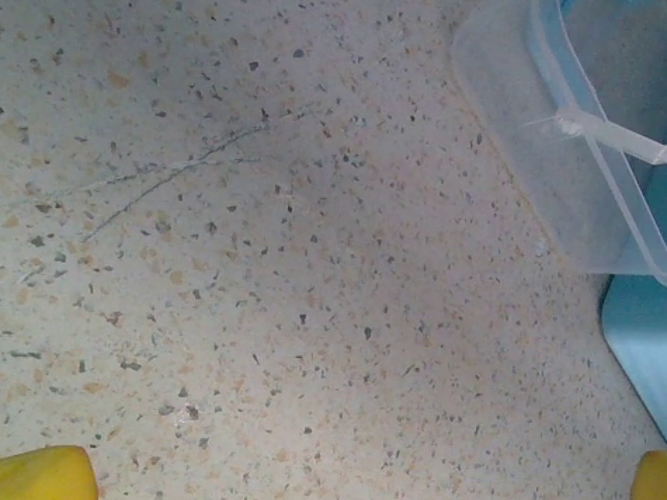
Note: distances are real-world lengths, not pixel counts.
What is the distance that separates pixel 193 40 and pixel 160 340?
0.086 m

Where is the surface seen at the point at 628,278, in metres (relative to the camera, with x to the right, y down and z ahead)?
(0.159, 0.015, 0.287)

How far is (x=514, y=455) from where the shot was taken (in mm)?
235

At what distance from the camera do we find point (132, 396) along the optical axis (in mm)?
141

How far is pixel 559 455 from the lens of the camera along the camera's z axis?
25.7cm

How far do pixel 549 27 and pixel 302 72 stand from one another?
0.087 m

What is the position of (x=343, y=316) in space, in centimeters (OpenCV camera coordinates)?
(0.3, 2.3, 18.5)

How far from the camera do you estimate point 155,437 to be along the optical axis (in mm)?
143

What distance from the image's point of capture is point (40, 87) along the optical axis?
0.136 m

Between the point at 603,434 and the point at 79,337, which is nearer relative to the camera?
the point at 79,337

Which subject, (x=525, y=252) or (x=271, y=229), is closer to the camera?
(x=271, y=229)

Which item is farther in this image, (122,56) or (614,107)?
(614,107)

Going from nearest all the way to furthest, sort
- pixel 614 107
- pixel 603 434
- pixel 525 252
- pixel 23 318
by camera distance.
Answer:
1. pixel 23 318
2. pixel 525 252
3. pixel 603 434
4. pixel 614 107

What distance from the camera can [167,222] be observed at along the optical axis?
152 mm

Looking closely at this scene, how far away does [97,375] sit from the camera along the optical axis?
13.7cm

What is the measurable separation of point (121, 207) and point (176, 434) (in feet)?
0.204

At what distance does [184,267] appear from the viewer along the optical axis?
0.153m

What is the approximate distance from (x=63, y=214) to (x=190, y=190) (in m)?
0.034

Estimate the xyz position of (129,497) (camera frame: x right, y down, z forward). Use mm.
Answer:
(-52, 63, 138)

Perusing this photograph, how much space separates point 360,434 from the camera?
0.606 feet

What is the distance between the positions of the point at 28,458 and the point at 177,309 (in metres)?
0.069

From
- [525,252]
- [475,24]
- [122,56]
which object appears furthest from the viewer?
[525,252]

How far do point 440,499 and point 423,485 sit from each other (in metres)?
0.012
